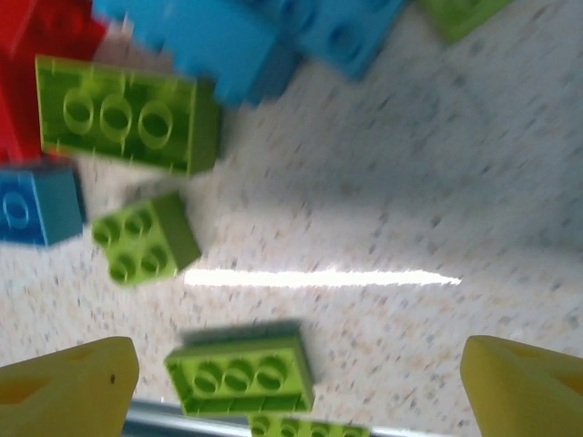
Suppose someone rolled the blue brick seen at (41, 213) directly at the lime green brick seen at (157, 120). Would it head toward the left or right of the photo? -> Right
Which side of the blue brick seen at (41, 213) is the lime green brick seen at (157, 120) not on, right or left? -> Left
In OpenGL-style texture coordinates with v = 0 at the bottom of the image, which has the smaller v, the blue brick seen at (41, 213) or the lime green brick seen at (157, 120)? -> The blue brick
